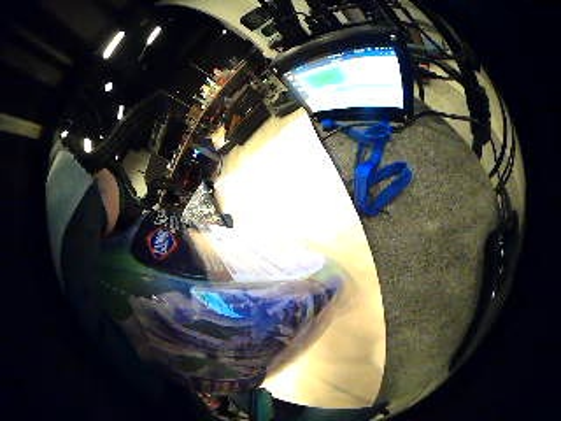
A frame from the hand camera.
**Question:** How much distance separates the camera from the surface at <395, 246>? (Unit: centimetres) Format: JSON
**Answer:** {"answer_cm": 8.1}

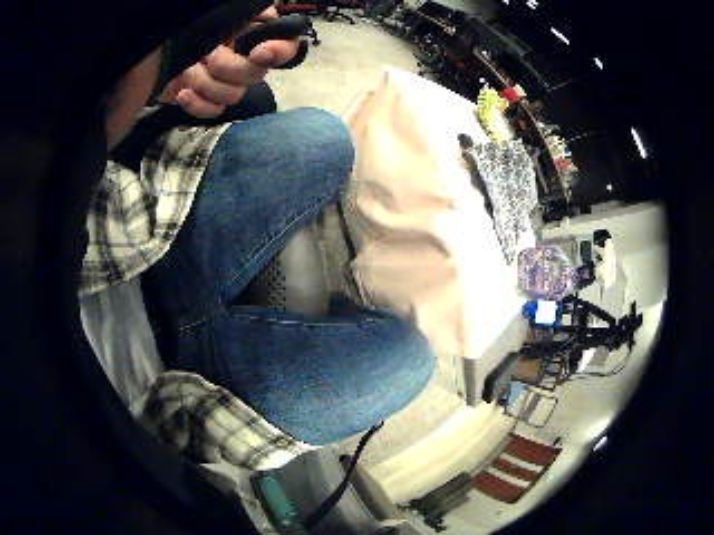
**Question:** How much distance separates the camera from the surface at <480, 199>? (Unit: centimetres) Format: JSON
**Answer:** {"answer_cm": 25.9}

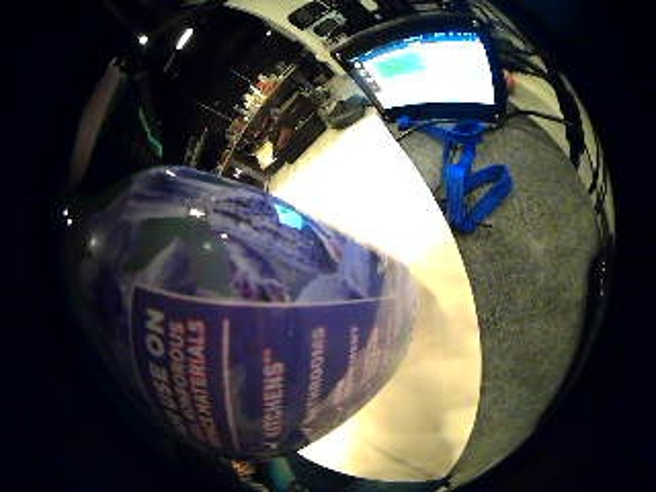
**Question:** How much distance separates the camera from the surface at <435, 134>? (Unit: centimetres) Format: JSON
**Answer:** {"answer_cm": 9.8}

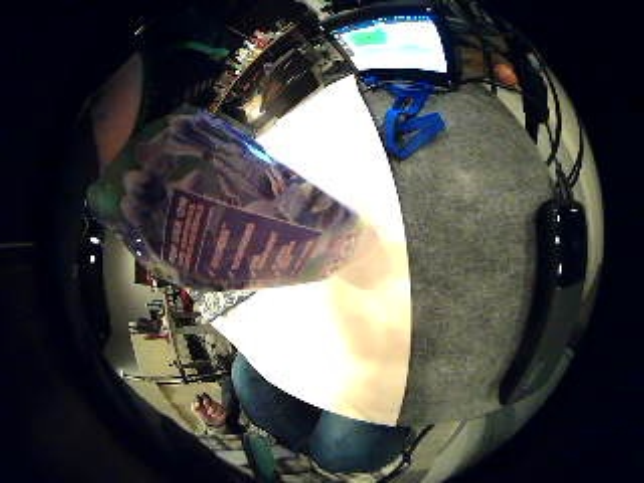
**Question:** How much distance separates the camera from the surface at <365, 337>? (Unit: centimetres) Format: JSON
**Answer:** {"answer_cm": 10.4}

